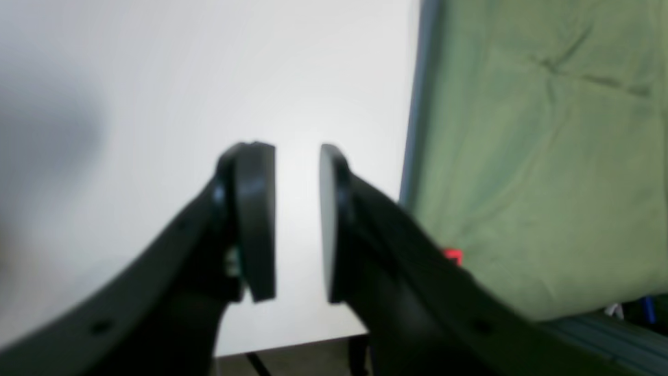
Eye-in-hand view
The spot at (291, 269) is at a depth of 8.6 inches.
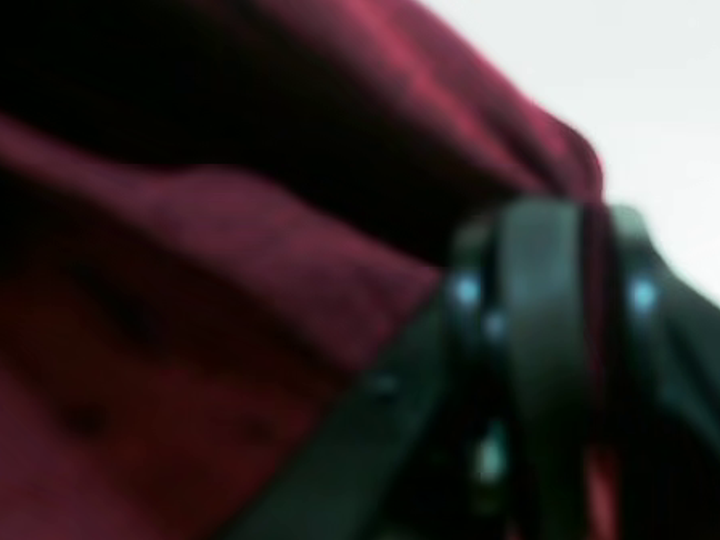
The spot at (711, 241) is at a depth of 9.6 inches.
